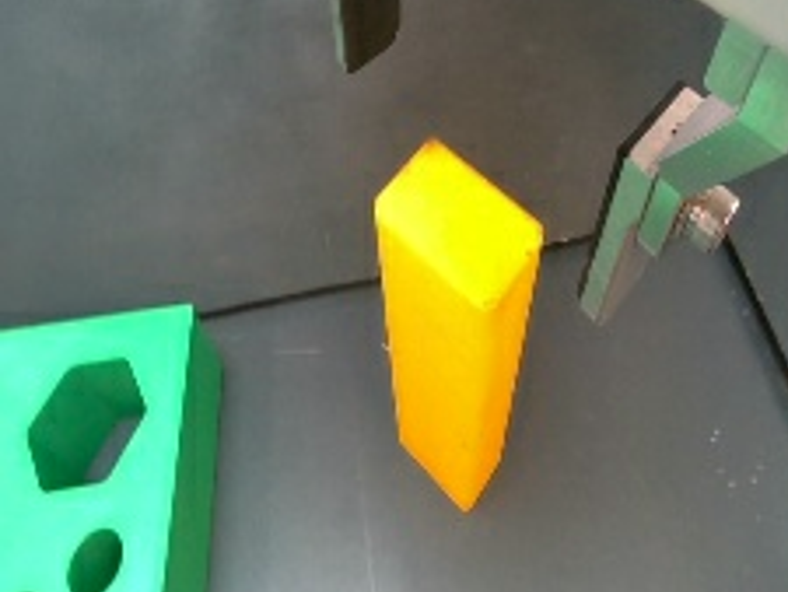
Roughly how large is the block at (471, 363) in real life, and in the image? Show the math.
True span ≈ 14.3 cm
Opposite edges: (451, 154), (484, 485)
Apparent span = √((484 - 451)² + (485 - 154)²) = 333 px
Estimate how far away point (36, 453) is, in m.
0.254
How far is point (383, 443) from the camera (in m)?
0.304
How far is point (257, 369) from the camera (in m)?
0.323
